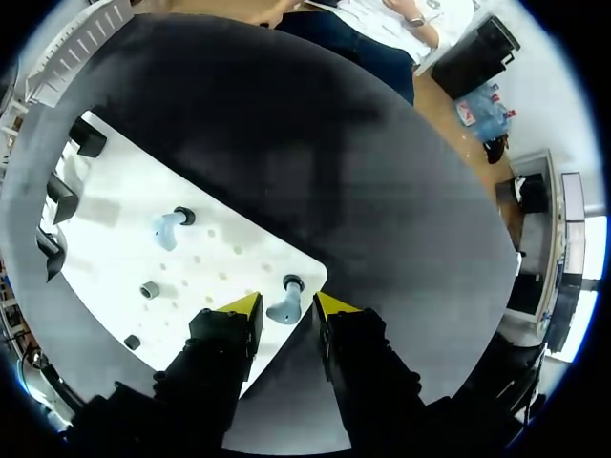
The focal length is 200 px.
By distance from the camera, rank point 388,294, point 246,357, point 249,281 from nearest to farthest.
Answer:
point 246,357, point 249,281, point 388,294

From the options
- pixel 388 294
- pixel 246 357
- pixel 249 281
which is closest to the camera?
pixel 246 357

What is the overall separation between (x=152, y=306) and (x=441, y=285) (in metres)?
0.25

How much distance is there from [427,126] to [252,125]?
0.568 ft

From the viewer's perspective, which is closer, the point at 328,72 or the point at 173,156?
the point at 173,156

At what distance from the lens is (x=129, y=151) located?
111mm

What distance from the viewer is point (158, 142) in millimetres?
123

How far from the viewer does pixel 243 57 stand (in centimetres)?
13.5

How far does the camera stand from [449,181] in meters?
0.16

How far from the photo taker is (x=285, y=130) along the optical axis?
0.452 ft

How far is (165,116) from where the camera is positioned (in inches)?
4.89

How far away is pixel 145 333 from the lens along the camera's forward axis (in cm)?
10.8

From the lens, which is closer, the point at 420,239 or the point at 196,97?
the point at 196,97

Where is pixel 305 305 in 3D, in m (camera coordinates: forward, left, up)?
(0.128, -0.007, -0.056)

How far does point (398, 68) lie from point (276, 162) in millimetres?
686

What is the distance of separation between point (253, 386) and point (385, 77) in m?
0.78

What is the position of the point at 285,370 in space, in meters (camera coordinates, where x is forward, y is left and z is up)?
(0.130, 0.007, -0.119)

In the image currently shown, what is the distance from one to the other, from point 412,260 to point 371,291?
47 mm

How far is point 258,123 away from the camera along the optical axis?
0.14 m

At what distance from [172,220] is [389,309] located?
17.1 centimetres

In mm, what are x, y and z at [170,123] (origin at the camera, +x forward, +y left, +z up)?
(125, 99, 79)

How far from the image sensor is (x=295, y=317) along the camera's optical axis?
9.1cm

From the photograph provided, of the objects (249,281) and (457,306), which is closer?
(249,281)
